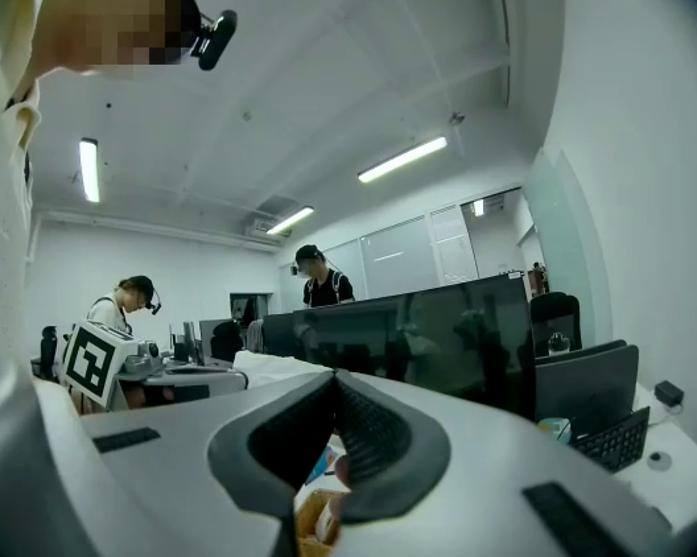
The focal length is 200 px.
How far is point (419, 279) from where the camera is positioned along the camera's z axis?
9.294ft

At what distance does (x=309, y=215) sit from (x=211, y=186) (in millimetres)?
1978

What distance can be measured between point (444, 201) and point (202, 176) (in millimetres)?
3741

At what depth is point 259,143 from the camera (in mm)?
2271

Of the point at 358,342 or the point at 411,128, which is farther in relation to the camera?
the point at 411,128

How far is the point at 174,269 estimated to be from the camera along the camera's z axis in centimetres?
303.5

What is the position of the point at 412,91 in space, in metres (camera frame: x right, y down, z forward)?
(0.789, -2.207, 1.774)

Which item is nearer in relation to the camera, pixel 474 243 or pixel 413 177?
pixel 474 243

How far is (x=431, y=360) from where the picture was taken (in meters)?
0.383

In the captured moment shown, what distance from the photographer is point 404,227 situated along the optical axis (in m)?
2.959

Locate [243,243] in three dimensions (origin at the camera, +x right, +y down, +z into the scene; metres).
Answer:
(-2.330, -0.772, 4.048)

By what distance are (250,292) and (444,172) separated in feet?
14.566

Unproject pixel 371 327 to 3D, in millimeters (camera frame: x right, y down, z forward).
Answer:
(56, 120, 472)

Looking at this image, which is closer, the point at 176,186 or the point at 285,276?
the point at 176,186

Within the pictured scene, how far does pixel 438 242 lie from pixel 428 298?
2582 mm

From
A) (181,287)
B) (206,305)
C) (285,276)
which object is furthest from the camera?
(285,276)

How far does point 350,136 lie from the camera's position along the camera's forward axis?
250.4 cm

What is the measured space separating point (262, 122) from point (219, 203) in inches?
80.54

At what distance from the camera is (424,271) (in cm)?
279.0

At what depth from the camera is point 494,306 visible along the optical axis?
1.092 feet

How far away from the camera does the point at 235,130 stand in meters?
1.946

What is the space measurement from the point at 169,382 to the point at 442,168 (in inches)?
132.56

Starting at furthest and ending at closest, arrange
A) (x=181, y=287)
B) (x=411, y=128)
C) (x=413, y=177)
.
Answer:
(x=181, y=287) → (x=413, y=177) → (x=411, y=128)
